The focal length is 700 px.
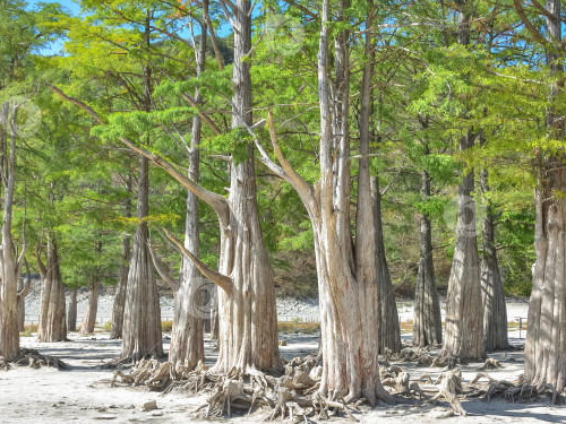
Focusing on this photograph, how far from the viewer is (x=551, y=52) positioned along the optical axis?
1342 centimetres

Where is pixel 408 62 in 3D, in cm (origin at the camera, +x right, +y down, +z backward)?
(324, -388, -1840)

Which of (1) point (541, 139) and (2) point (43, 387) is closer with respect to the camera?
(1) point (541, 139)

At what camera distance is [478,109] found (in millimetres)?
14341

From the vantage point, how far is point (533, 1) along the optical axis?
13.5 metres

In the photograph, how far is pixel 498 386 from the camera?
12.7 m

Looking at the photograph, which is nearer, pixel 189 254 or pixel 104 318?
pixel 189 254

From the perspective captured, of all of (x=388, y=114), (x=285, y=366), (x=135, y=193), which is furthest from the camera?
(x=135, y=193)

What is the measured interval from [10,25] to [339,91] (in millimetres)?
10729

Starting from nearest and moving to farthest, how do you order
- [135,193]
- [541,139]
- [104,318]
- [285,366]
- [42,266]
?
[541,139] → [285,366] → [135,193] → [42,266] → [104,318]

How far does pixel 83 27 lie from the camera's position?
1604 cm

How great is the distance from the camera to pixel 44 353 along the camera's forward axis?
79.5 ft

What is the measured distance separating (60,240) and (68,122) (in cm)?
950

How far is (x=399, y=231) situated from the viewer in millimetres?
27577

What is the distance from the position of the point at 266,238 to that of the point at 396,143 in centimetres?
478

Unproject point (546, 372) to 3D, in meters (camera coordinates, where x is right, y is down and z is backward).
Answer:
(4.70, 2.88, -12.59)

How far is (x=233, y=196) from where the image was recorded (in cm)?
1547

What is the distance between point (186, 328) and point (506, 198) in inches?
319

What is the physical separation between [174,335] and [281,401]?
20.6ft

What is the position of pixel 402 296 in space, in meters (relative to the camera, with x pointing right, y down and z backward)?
(10.05, 7.16, -59.20)

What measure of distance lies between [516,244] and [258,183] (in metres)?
8.95

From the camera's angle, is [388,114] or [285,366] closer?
[285,366]

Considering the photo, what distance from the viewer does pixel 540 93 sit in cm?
1249
